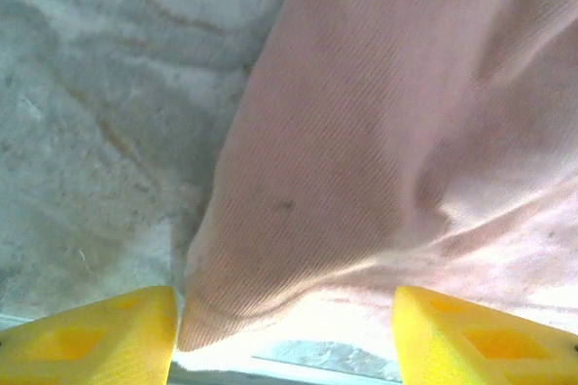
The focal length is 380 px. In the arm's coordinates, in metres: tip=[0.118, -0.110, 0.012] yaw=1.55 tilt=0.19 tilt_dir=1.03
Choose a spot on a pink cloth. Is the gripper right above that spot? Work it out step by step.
Pink cloth: pixel (403, 149)
Spot straight below the gripper: (282, 305)
Gap right in the image ≈ 0.026 m
Gap up in the image ≈ 0.041 m
Image right, in the arm's axes = (cos(yaw), sin(yaw)) = (cos(1.55), sin(1.55)) = (0.021, 1.000)
Image up, in the arm's axes = (-sin(yaw), cos(yaw)) = (-1.000, 0.021)
Move = gap right × image right + gap up × image up = 0.026 × (0.021, 1.000) + 0.041 × (-1.000, 0.021) = (-0.040, 0.027) m
Goal = tip + move = (0.118, -0.110) + (-0.040, 0.027) = (0.078, -0.083) m
Distance to move = √((-0.040)² + 0.027²) = 0.048 m
Lined up (within 0.02 m)? 0.048 ≥ 0.02, so no
